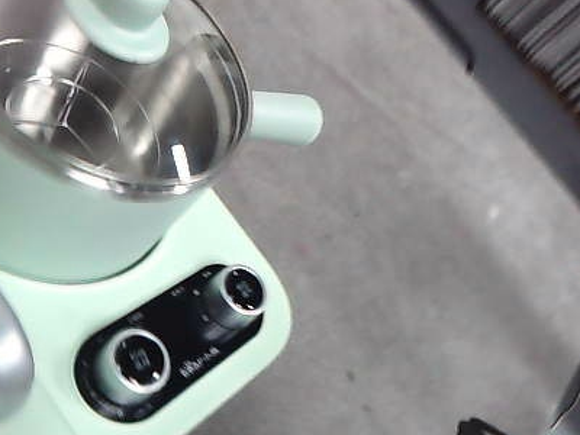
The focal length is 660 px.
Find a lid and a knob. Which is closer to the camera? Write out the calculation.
Lid: pixel (108, 36), depth ≈ 28.1 cm
Knob: pixel (132, 363), depth ≈ 31.7 cm
Compare the depths: 28.1 < 31.7
Closer: lid
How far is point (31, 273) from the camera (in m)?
0.33
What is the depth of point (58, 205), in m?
0.28
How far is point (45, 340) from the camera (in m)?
0.32
